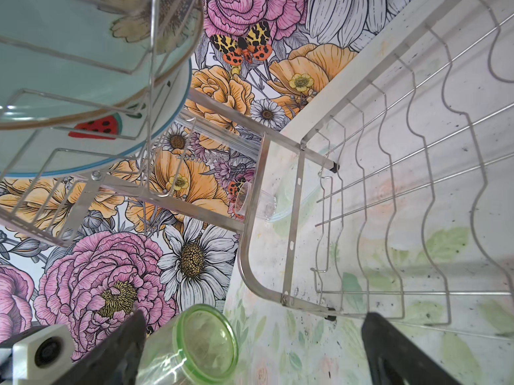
Between saying the white plate at (1, 150) is on the photo's right and saying it is on the photo's left, which is the mistake, the second or the first?
(a) the second (b) the first
(b)
Which word, left or right, makes 'the green tumbler at (186, 359) is not to the ___ of the gripper' false from the camera's view?
(a) left (b) right
(a)
